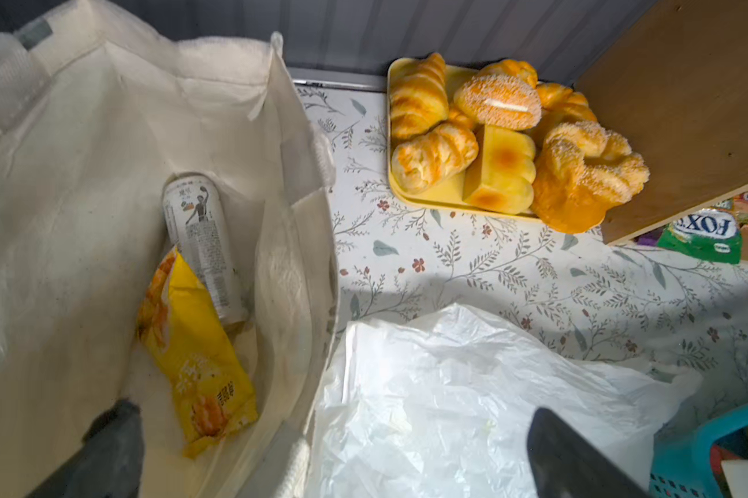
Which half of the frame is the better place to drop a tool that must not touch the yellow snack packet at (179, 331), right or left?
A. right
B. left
A.
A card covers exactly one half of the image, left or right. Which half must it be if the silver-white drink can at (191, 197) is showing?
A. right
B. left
A.
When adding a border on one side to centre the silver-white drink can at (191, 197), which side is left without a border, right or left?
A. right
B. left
A.
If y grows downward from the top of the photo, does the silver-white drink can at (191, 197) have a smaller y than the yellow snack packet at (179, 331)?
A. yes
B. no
A.
